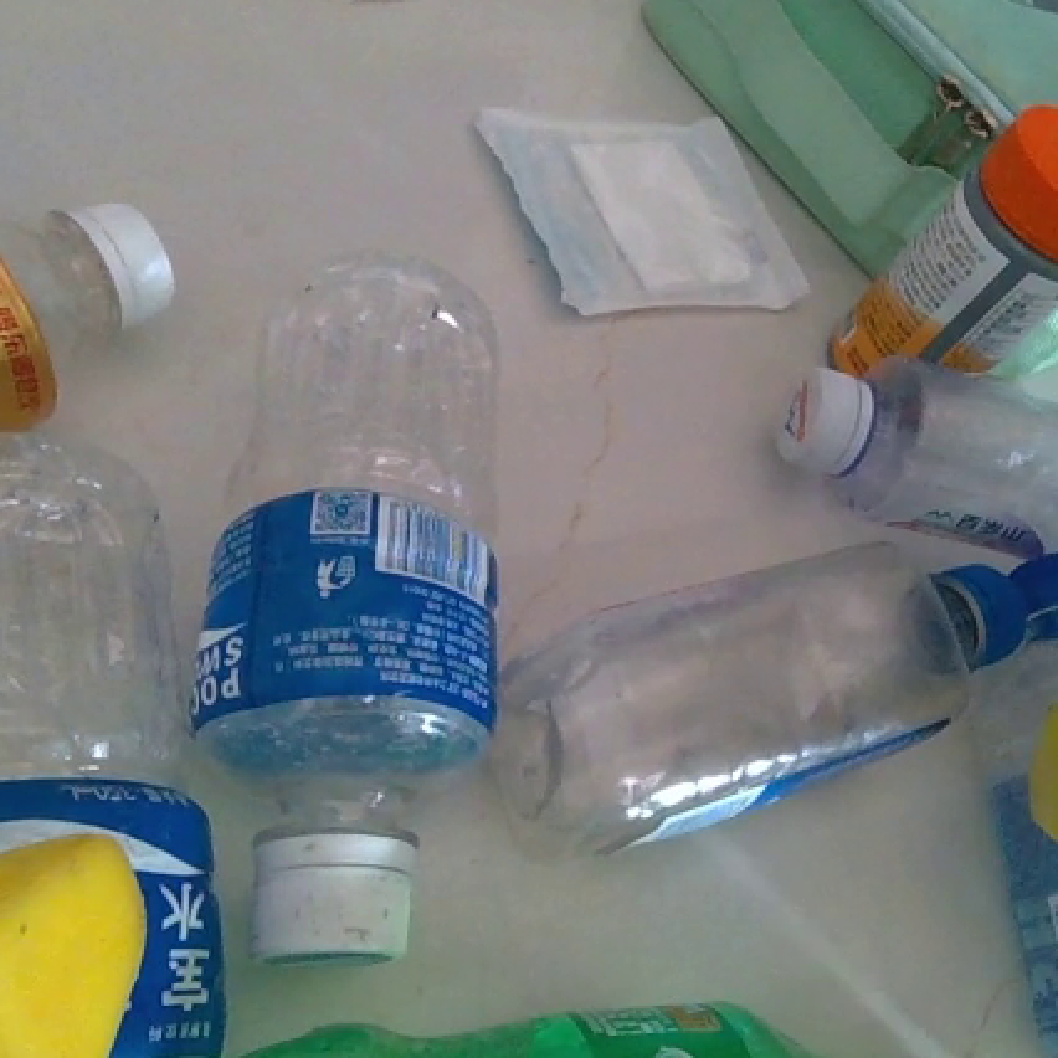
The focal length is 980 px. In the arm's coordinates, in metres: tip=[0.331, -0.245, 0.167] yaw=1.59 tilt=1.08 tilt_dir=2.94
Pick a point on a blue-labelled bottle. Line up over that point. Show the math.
Blue-labelled bottle: at (361, 646)
Going straight down, the gripper lands at: (401, 1020)
Gap right in the picture ≈ -0.020 m
Gap up in the picture ≈ 0.060 m
Picture right, in the arm's axes = (cos(yaw), sin(yaw)) = (cos(1.59), sin(1.59)) = (-0.019, 1.000)
Picture up, in the arm's axes = (-sin(yaw), cos(yaw)) = (-1.000, -0.019)
Move = gap right × picture right + gap up × picture up = -0.020 × (-0.019, 1.000) + 0.060 × (-1.000, -0.019) = (-0.060, -0.021) m
New position = tip + move = (0.331, -0.245) + (-0.060, -0.021) = (0.271, -0.266) m
Distance to move = √((-0.060)² + (-0.021)²) = 0.064 m
Lined up to begin with (within 0.02 m)? 0.064 ≥ 0.02, so no
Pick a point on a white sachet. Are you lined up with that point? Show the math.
White sachet: at (644, 204)
Going straight down, the gripper lands at: (401, 1020)
Gap right in the picture ≈ 0.064 m
Gap up in the picture ≈ 0.283 m
Picture right, in the arm's axes = (cos(yaw), sin(yaw)) = (cos(1.59), sin(1.59)) = (-0.019, 1.000)
Picture up, in the arm's axes = (-sin(yaw), cos(yaw)) = (-1.000, -0.019)
Move = gap right × picture right + gap up × picture up = 0.064 × (-0.019, 1.000) + 0.283 × (-1.000, -0.019) = (-0.284, 0.059) m
New position = tip + move = (0.331, -0.245) + (-0.284, 0.059) = (0.047, -0.186) m
Distance to move = √((-0.284)² + 0.059²) = 0.290 m
Lined up (within 0.02 m)? 0.290 ≥ 0.02, so no
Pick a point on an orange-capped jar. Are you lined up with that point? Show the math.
Orange-capped jar: at (1004, 234)
Going straight down, the gripper lands at: (401, 1020)
Gap right in the picture ≈ 0.149 m
Gap up in the picture ≈ 0.213 m
Picture right, in the arm's axes = (cos(yaw), sin(yaw)) = (cos(1.59), sin(1.59)) = (-0.019, 1.000)
Picture up, in the arm's axes = (-sin(yaw), cos(yaw)) = (-1.000, -0.019)
Move = gap right × picture right + gap up × picture up = 0.149 × (-0.019, 1.000) + 0.213 × (-1.000, -0.019) = (-0.216, 0.145) m
New position = tip + move = (0.331, -0.245) + (-0.216, 0.145) = (0.115, -0.100) m
Distance to move = √((-0.216)² + 0.145²) = 0.260 m
Lined up (within 0.02 m)? 0.260 ≥ 0.02, so no
